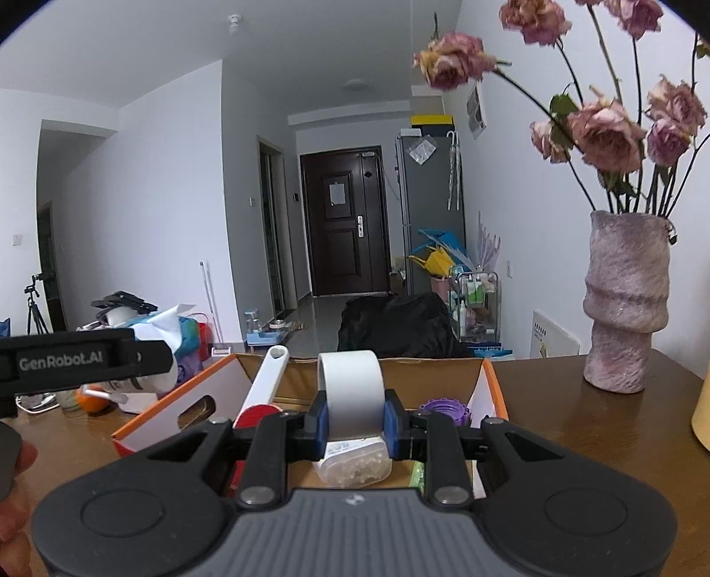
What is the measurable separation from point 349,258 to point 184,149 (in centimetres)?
281.4

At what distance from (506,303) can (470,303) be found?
213 millimetres

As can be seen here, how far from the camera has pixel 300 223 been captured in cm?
445.8

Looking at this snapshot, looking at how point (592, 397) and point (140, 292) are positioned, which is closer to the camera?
point (592, 397)

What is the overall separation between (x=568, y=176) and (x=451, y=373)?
95.4cm

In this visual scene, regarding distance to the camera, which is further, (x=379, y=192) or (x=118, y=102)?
(x=379, y=192)

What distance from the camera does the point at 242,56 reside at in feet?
7.03

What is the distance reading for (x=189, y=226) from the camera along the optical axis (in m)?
2.54

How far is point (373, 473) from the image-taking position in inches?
10.58

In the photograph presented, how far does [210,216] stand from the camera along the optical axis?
8.247 ft

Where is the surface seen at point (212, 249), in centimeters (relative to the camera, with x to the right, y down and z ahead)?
(-122.3, -60.3, 259.1)

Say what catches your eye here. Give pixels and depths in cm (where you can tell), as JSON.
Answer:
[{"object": "yellow jug", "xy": [701, 409]}, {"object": "purple lid", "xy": [444, 409]}, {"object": "white tape roll", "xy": [351, 393], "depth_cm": 12.7}, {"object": "white scoop handle", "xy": [266, 382], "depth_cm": 35.9}, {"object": "clear plastic tub", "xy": [355, 466]}]

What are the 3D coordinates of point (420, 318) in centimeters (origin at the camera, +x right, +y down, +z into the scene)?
(29.0, -1.1, 147.2)

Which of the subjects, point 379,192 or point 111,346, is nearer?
point 111,346

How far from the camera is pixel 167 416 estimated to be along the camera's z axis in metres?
0.30

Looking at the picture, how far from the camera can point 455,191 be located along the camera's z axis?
105.91 inches

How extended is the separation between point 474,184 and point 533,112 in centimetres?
127.5

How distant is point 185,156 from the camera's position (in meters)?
2.38
